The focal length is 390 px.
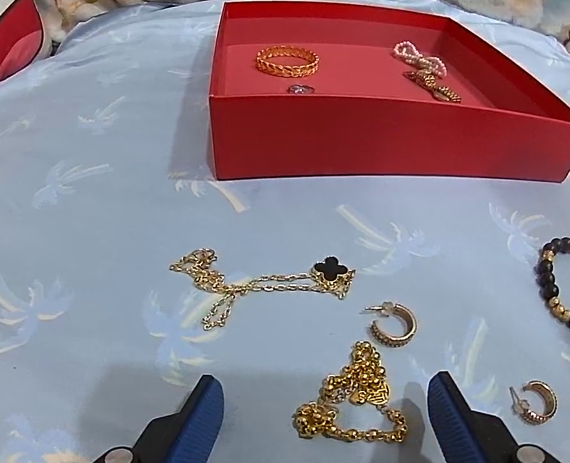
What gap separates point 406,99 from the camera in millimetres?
182

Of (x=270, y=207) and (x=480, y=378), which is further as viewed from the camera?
(x=270, y=207)

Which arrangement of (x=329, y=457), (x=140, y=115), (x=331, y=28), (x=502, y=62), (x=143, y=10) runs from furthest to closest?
(x=143, y=10) → (x=331, y=28) → (x=502, y=62) → (x=140, y=115) → (x=329, y=457)

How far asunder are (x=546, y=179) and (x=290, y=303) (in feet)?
0.679

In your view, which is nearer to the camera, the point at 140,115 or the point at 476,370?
the point at 476,370

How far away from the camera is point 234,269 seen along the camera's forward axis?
163mm

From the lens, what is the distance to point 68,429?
108mm

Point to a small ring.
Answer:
[301, 90]

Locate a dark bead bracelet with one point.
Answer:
[548, 277]

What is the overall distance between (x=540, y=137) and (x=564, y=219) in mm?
54

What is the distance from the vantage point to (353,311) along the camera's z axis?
14.9cm

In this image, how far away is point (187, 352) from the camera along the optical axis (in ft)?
0.437

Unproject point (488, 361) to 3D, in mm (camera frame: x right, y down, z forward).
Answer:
(79, 49, 132)

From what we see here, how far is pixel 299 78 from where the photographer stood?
0.313m

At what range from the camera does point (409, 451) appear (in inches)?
4.24

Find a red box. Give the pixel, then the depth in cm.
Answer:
[387,143], 20.1 cm

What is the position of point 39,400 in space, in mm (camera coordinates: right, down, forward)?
(-92, 58, 114)

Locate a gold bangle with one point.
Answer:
(288, 61)

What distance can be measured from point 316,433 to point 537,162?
21.8 cm

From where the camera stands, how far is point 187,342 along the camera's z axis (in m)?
0.136

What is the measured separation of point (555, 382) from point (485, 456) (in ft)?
0.290
